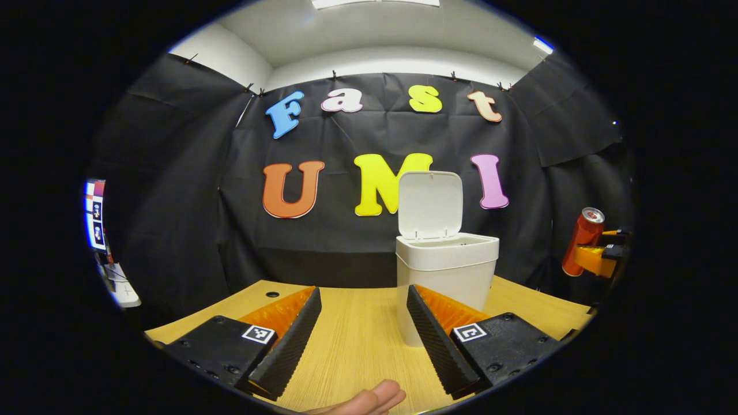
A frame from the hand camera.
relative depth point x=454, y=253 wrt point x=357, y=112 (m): -0.526
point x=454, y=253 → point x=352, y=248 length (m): 0.487
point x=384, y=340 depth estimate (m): 0.351
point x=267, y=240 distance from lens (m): 0.704
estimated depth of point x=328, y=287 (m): 0.700
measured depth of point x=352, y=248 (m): 0.715
